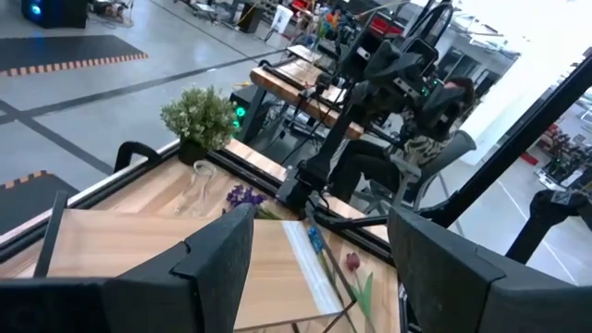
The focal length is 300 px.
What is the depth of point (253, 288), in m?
0.45
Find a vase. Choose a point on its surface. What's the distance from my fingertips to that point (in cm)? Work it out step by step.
Where the fingertips would meet: pixel (325, 221), depth ≈ 11.0 cm
Vase: pixel (191, 152), depth ≈ 78.1 cm
Ahead = object depth − fingertip depth = 78.1 − 11.0 = 67.1 cm
Right of the fingertips ≈ -28.6 cm
Down from the fingertips ≈ -6.3 cm
Straight-line distance = √(ahead² + right² + down²) = √(67.1² + (-28.6)² + (-6.3)²) = 73.2 cm
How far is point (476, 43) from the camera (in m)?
4.44
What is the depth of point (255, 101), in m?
1.96
